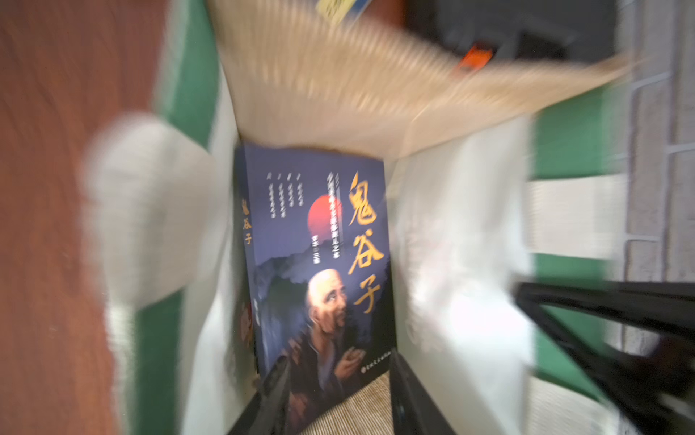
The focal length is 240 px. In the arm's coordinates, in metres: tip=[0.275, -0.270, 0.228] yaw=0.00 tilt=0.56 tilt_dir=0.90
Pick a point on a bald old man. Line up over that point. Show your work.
Bald old man: pixel (324, 366)
Going straight down, the gripper lands at: (299, 293)
Gap right in the picture ≈ 0.020 m
Gap up in the picture ≈ -0.056 m
Picture right, in the arm's axes = (cos(yaw), sin(yaw)) = (cos(0.00), sin(0.00)) = (1.000, 0.000)
Picture up, in the arm's axes = (-sin(yaw), cos(yaw)) = (0.000, 1.000)
Move = gap right · picture right + gap up · picture up = 0.020 · (1.000, 0.000) + (-0.056) · (0.000, 1.000) = (0.020, -0.056) m
Target = tip + move = (0.275, -0.270) + (0.020, -0.056) = (0.295, -0.326) m
Length of the move = √(0.020² + (-0.056)²) = 0.059 m
Lined up before moving (within 0.02 m)? 0.059 ≥ 0.02, so no
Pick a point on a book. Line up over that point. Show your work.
Book: pixel (315, 222)
Going straight down, the gripper lands at: (299, 293)
Gap right in the picture ≈ 0.014 m
Gap up in the picture ≈ 0.047 m
Picture right, in the arm's axes = (cos(yaw), sin(yaw)) = (cos(0.00), sin(0.00)) = (1.000, 0.000)
Picture up, in the arm's axes = (-sin(yaw), cos(yaw)) = (0.000, 1.000)
Move = gap right · picture right + gap up · picture up = 0.014 · (1.000, 0.000) + 0.047 · (0.000, 1.000) = (0.014, 0.047) m
Target = tip + move = (0.275, -0.270) + (0.014, 0.047) = (0.289, -0.223) m
Length of the move = √(0.014² + 0.047²) = 0.049 m
Lined up before moving (within 0.02 m)? 0.049 ≥ 0.02, so no
